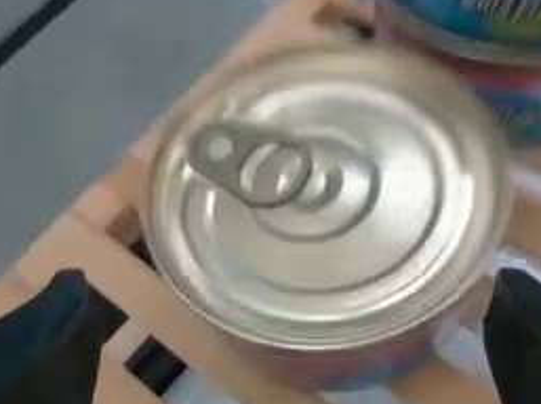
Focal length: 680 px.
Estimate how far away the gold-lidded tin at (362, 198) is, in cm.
14.6
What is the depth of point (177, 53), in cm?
167.1
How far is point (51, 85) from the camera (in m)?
1.669
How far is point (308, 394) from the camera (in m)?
0.177
